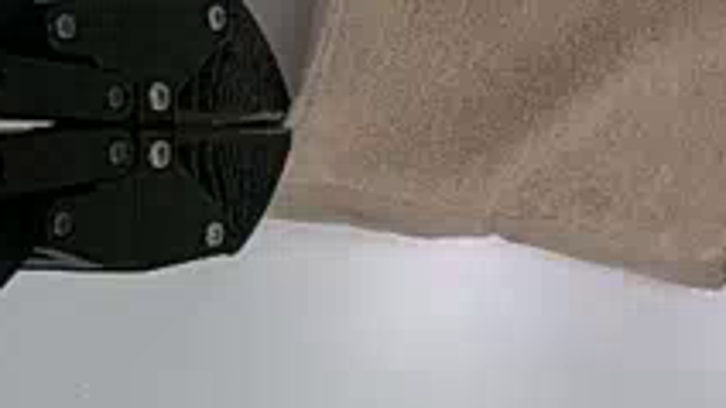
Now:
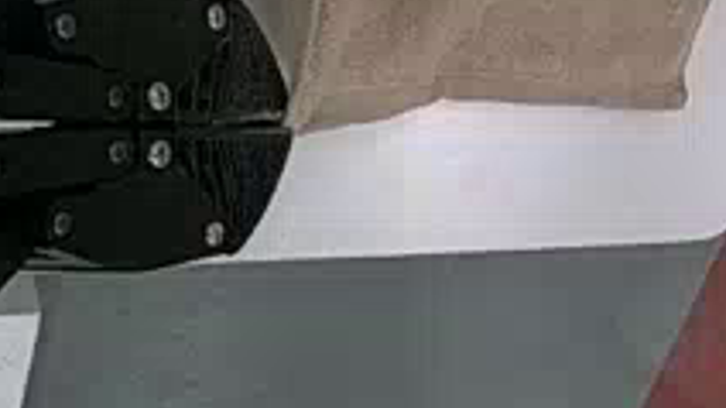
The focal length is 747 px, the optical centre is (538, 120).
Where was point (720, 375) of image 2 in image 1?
out of view
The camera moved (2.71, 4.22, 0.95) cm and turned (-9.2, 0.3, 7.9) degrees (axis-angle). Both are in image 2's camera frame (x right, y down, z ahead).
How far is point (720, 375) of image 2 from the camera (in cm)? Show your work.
Match in image 1: out of view, so can't triangulate
Depth by eye ≈ 281.5 cm
